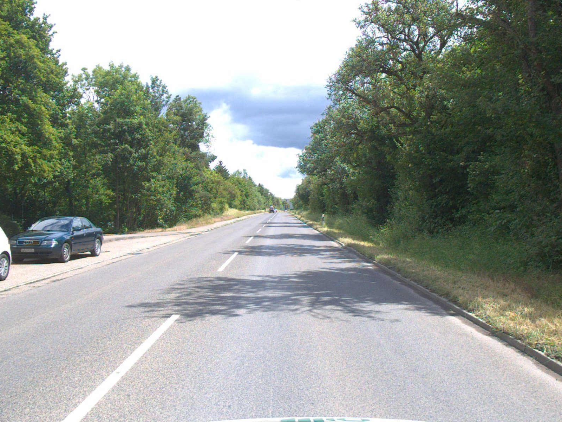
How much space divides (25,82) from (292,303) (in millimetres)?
29653

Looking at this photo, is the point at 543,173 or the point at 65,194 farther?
the point at 65,194

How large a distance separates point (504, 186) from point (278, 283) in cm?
912

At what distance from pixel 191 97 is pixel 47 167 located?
124 ft

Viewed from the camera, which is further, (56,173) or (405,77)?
(56,173)

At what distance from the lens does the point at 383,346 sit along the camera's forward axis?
643 cm

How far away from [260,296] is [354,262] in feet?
22.6

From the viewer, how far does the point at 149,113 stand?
44937 mm

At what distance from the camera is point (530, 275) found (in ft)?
36.2

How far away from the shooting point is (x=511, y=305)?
26.4 ft

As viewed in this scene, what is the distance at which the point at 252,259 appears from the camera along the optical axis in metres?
17.7

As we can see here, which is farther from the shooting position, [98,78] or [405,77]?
[98,78]

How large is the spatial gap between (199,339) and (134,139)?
122 ft

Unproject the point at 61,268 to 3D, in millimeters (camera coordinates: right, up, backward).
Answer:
(-6350, -1592, -16592)

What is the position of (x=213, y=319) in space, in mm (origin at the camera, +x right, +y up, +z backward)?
(-941, -1443, -7956)

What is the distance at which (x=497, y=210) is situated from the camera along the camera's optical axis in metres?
18.5

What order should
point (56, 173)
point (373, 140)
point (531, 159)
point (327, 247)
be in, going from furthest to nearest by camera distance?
point (56, 173)
point (373, 140)
point (327, 247)
point (531, 159)

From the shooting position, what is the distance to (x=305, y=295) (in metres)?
10.1

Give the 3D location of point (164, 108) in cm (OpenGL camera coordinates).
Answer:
(-943, 792, -4620)

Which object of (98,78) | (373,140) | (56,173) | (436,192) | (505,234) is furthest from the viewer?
(98,78)

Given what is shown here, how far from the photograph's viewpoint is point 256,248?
22.7m

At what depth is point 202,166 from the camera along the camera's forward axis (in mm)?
56704

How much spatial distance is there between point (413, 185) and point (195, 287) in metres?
17.2
